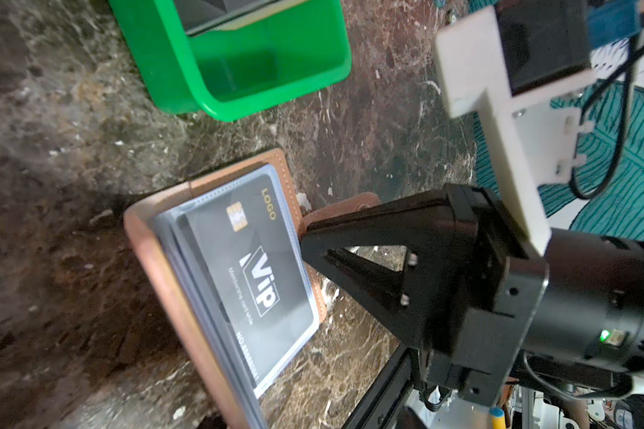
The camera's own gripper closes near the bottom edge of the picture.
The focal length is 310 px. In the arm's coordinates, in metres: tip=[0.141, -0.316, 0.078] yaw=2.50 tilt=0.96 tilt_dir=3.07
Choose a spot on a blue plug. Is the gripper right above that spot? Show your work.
Blue plug: pixel (613, 14)
Where the gripper would land: (187, 371)
Offset right in the image ≈ 0.071 m
Offset up in the image ≈ 0.122 m
Image right, in the arm's axes = (cos(yaw), sin(yaw)) = (cos(2.50), sin(2.50)) = (-0.801, 0.598)
Image up, in the arm's axes = (-sin(yaw), cos(yaw)) = (-0.598, -0.801)
Move = offset right × image right + offset up × image up = 0.071 × (-0.801, 0.598) + 0.122 × (-0.598, -0.801) = (-0.130, -0.055) m
Target = tip + move = (0.141, -0.316) + (-0.130, -0.055) = (0.011, -0.371) m
Distance to move = √((-0.130)² + (-0.055)²) = 0.141 m
Lined up (within 0.02 m)? 0.141 ≥ 0.02, so no
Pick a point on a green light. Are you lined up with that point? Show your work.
Green light: pixel (604, 334)
Where the gripper would land: (187, 371)
Offset right in the image ≈ 0.100 m
Offset up in the image ≈ 0.016 m
Image right, in the arm's axes = (cos(yaw), sin(yaw)) = (cos(2.50), sin(2.50)) = (-0.801, 0.598)
Image up, in the arm's axes = (-sin(yaw), cos(yaw)) = (-0.598, -0.801)
Move = offset right × image right + offset up × image up = 0.100 × (-0.801, 0.598) + 0.016 × (-0.598, -0.801) = (-0.090, 0.047) m
Target = tip + move = (0.141, -0.316) + (-0.090, 0.047) = (0.051, -0.269) m
Distance to move = √((-0.090)² + 0.047²) = 0.102 m
Lined up (within 0.02 m)? 0.102 ≥ 0.02, so no
